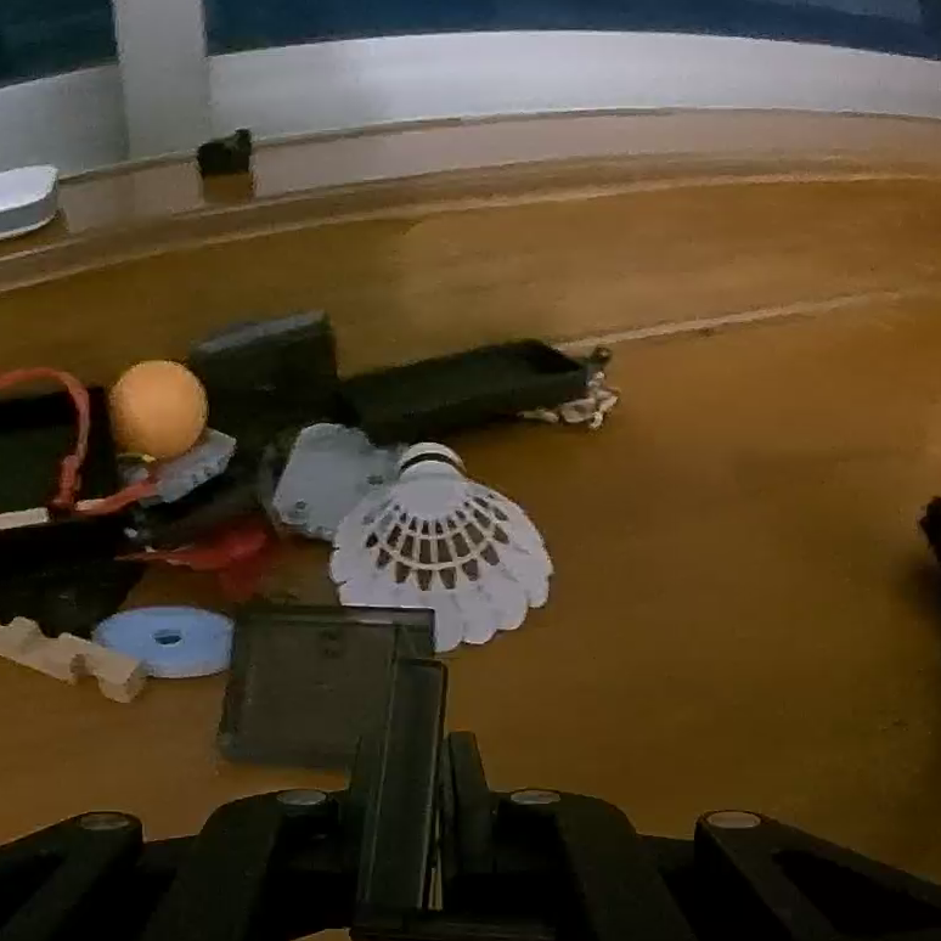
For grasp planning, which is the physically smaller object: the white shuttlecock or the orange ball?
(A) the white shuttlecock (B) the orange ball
B
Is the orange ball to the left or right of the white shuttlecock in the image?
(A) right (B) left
B
